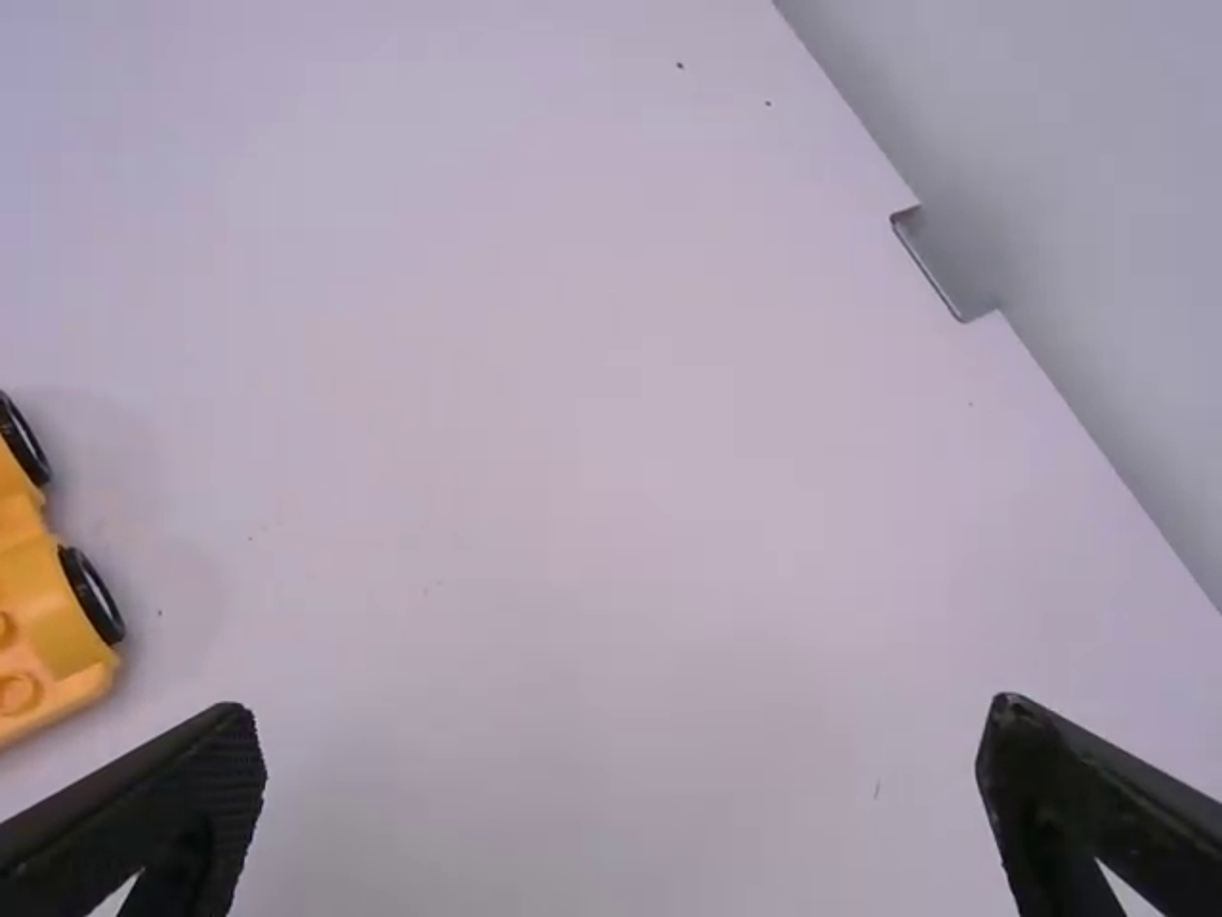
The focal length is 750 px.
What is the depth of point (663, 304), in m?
0.30
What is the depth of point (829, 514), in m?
0.29
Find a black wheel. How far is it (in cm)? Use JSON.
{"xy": [100, 606], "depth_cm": 18.2}
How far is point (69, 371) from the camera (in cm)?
21.8
